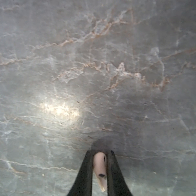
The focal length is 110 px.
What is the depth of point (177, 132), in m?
0.09
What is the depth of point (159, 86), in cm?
8.2
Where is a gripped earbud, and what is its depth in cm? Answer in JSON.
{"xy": [99, 163], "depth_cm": 9.1}
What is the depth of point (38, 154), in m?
0.10
